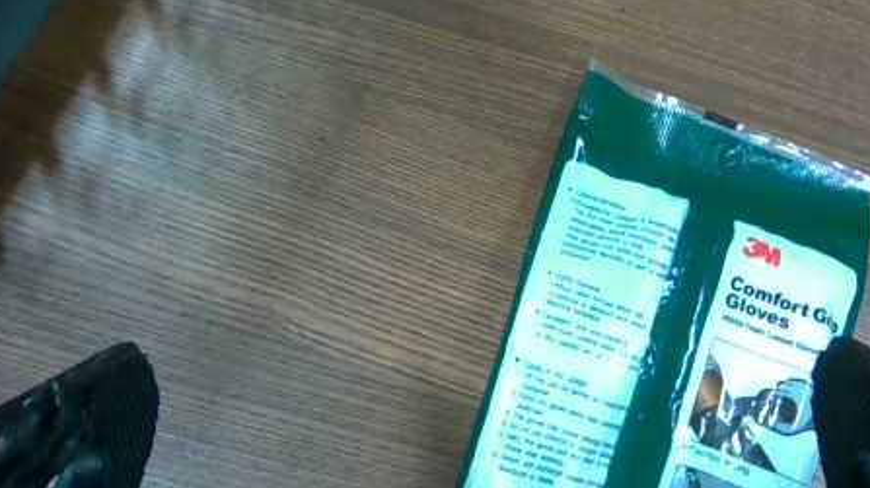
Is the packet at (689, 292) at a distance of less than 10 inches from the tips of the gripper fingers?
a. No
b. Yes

b

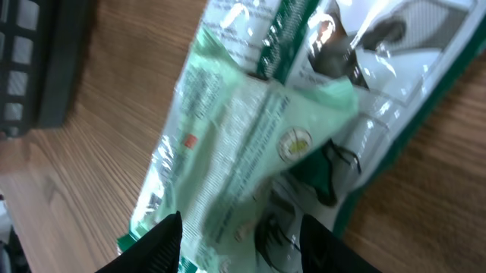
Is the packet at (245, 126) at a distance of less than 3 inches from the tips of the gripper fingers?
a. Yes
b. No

a

